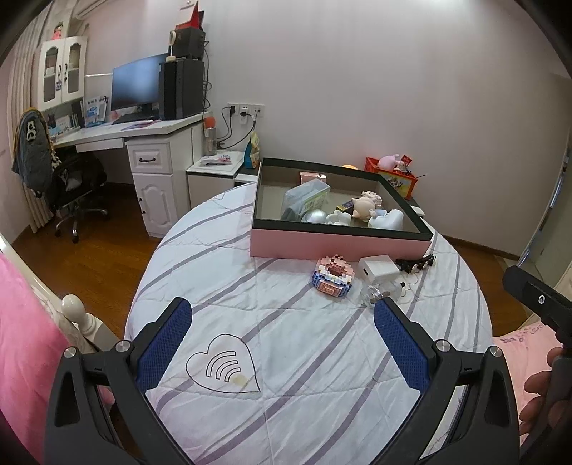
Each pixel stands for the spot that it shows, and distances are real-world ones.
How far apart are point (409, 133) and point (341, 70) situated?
2.063 feet

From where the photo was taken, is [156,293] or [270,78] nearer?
[156,293]

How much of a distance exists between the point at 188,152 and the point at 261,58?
75.7 cm

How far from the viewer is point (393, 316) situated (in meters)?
0.087

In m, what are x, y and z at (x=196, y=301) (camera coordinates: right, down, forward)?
(-0.093, 0.073, 0.224)

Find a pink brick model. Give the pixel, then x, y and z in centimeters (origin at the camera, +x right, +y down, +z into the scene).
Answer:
(334, 276), at (6.5, 4.9, 25.7)

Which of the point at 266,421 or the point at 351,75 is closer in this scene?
the point at 266,421

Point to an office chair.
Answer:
(72, 186)

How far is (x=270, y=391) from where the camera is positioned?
15.8cm

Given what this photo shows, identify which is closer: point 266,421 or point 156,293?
point 266,421

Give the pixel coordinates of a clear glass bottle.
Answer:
(375, 294)

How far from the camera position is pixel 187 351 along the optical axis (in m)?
0.176

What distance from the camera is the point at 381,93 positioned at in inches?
43.25

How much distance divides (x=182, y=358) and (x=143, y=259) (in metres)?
1.237

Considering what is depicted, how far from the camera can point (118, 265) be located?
3.540 ft

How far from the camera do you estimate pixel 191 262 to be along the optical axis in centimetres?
26.8

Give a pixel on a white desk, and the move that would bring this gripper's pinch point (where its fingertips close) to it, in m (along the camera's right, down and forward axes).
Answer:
(143, 132), offset (-0.704, -0.560, 0.748)

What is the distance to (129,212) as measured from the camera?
148.3cm

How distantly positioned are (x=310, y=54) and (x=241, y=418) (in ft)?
5.098

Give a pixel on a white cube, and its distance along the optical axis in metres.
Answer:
[378, 268], 0.275 metres

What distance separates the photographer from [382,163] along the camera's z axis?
4.078ft

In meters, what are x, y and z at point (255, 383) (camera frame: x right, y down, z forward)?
(-0.022, 0.131, 0.163)
